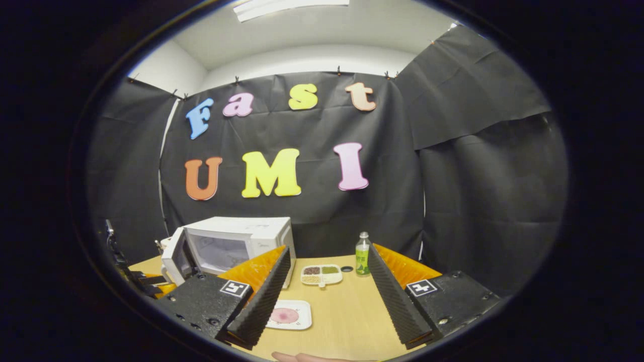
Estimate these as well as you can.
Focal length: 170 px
farther one between the spot at (418,198) and the spot at (225,263) = spot at (418,198)
the spot at (290,197) depth estimate (mm) = 837
the spot at (335,250) camera range (mm) = 812
the spot at (321,114) distance from lens (mm) = 886
the spot at (401,123) z distance from camera (mm) = 843
depth to the spot at (233,161) (mm) = 838
